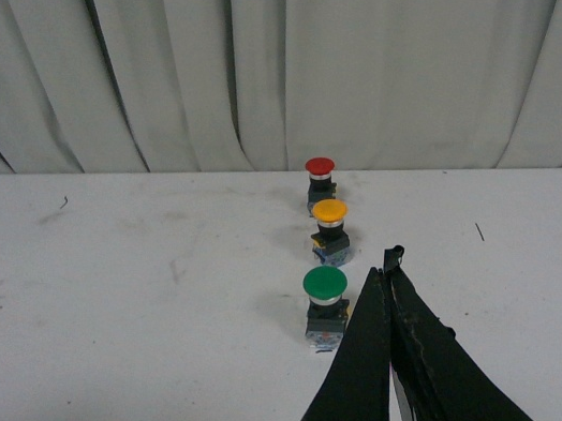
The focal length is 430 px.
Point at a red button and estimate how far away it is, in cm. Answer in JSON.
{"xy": [321, 166], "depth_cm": 55.5}
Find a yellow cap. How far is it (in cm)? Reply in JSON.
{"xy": [329, 211], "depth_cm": 46.6}
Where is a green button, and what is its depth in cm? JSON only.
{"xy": [325, 282], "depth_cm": 36.7}
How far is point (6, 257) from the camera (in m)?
0.528
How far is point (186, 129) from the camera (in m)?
0.648
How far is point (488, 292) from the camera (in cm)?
45.7
